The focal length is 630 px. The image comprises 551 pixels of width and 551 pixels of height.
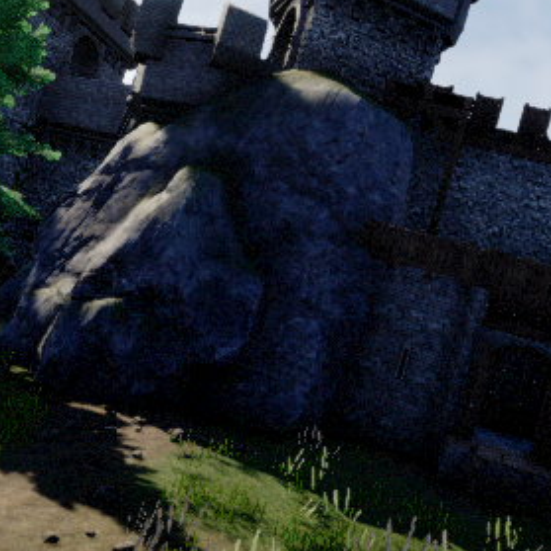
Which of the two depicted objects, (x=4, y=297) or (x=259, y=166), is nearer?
(x=259, y=166)

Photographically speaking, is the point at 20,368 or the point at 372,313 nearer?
the point at 20,368

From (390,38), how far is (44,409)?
1698 centimetres

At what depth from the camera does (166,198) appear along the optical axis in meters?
16.4

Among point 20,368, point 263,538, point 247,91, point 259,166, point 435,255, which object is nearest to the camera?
point 263,538

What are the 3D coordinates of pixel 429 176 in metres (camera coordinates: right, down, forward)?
(5.97, -3.78, 23.91)

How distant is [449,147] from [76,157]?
2071 centimetres

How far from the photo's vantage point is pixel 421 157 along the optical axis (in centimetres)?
2401

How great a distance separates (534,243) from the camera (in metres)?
22.9

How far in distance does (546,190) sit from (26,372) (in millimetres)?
18522

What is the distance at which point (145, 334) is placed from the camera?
14.6 metres

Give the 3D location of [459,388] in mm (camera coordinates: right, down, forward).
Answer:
(4893, 2967, 16363)

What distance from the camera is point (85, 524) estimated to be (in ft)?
27.0

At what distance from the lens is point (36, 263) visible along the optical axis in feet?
58.8

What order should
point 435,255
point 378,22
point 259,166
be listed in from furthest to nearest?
1. point 378,22
2. point 259,166
3. point 435,255

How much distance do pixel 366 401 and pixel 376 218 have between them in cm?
509

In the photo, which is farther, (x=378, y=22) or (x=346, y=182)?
(x=378, y=22)

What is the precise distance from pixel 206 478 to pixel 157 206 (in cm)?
799

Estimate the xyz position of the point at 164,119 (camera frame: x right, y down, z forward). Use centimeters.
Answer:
(-363, -524, 2157)

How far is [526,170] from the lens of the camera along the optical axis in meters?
23.2

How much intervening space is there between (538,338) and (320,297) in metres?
5.81

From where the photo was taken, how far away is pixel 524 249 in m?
23.0

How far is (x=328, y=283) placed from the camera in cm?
1660
